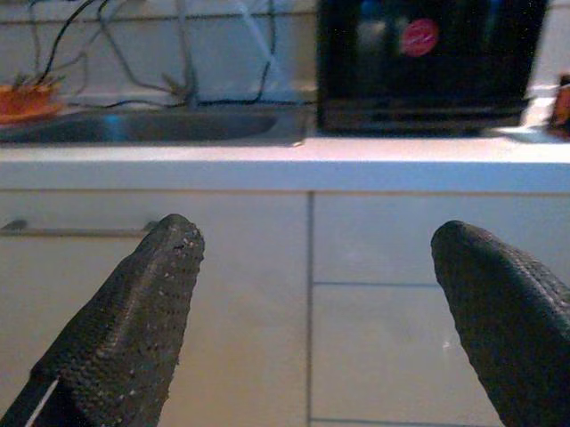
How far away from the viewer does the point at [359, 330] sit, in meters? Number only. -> 0.488
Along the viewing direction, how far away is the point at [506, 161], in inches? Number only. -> 15.0
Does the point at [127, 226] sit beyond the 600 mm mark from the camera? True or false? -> false
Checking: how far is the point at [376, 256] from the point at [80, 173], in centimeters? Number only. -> 36.1
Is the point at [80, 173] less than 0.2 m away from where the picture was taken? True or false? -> false
